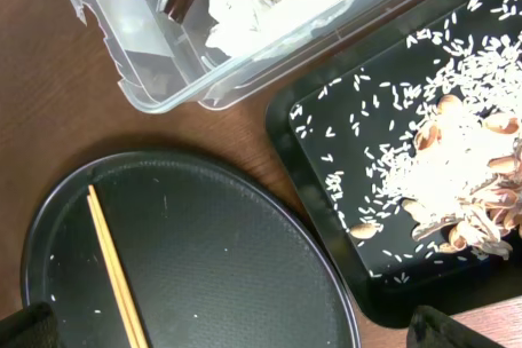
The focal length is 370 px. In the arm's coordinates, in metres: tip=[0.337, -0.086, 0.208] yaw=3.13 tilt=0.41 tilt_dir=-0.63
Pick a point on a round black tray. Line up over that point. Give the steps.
Round black tray: pixel (242, 298)
Where the gripper would land: (323, 184)
Error right in the image ≈ -0.067 m
Error up in the image ≈ -0.110 m
Image right, in the arm's axes = (cos(yaw), sin(yaw)) = (cos(3.13), sin(3.13)) = (-1.000, 0.012)
Image up, in the arm's axes = (-sin(yaw), cos(yaw)) = (-0.012, -1.000)
Move = error right × image right + error up × image up = -0.067 × (-1.000, 0.012) + (-0.110) × (-0.012, -1.000) = (0.068, 0.109) m
Goal = tip + move = (0.337, -0.086) + (0.068, 0.109) = (0.405, 0.023) m
Length of the move = √(0.068² + 0.109²) = 0.128 m
Lined up before the move (within 0.02 m)? 0.128 ≥ 0.02, so no
